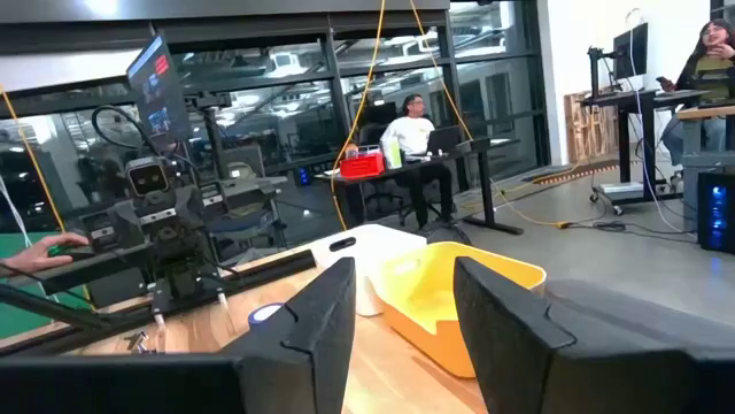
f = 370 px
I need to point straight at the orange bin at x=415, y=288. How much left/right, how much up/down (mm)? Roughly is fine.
Right: 47 millimetres, down: 246 millimetres
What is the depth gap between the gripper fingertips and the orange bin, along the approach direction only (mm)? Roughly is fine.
Roughly 371 millimetres
